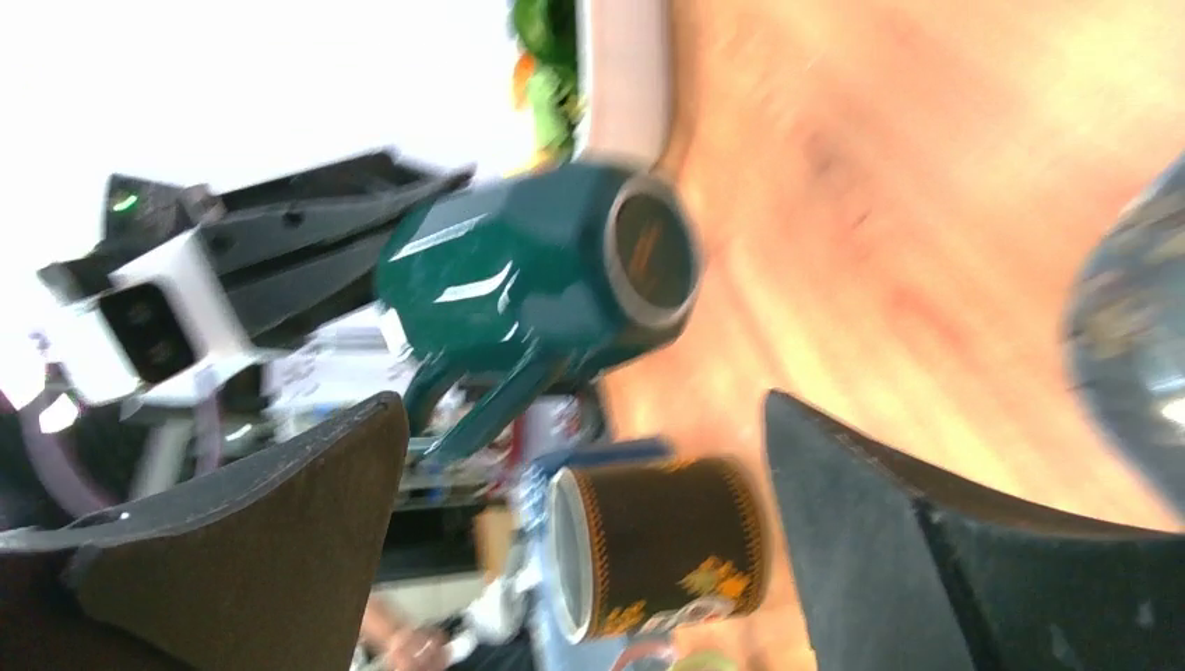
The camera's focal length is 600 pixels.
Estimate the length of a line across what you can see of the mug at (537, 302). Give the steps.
Physical size ~ 7.8 cm
Opposite edges: (472, 185), (579, 377)
Size in pixels = sqrt((579 - 472)**2 + (377 - 185)**2) = 220 px
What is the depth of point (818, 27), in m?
0.304
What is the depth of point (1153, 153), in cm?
16.9
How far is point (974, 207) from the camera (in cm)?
22.3
